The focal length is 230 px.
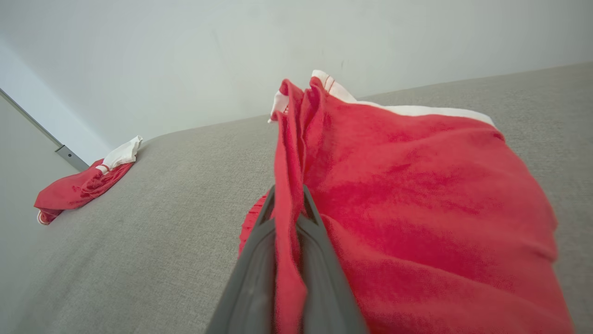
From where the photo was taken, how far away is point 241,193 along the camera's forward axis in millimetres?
238

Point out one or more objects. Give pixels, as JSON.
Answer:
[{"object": "red cloth", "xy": [416, 208]}]

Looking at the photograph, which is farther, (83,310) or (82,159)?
(82,159)

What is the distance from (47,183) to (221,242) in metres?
1.138

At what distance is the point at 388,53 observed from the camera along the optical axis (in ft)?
1.406

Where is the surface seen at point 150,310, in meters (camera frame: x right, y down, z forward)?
(-0.120, 0.103, 0.182)

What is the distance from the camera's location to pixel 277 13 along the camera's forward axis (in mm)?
440

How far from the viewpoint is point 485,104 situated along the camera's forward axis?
20.4cm

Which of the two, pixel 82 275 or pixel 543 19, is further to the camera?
pixel 543 19

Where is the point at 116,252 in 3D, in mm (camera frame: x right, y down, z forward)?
(-206, 77, 252)

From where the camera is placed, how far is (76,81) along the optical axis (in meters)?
0.781

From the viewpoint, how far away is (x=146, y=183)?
347mm

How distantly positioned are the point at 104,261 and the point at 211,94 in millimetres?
511

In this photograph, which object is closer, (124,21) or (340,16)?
(340,16)

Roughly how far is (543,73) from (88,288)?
1.716 feet

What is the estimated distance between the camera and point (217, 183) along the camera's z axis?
270 millimetres

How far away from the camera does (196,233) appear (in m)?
0.222

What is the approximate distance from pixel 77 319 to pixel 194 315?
0.152 m
